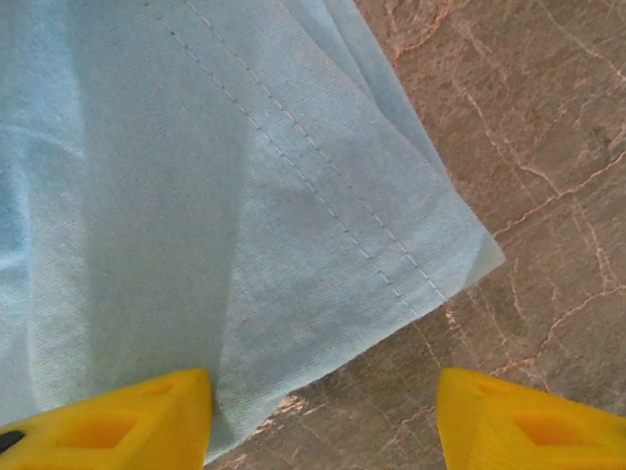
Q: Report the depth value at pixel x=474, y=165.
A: 10 cm
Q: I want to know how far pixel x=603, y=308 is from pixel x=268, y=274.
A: 9 cm
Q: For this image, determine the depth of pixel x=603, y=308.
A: 10 cm
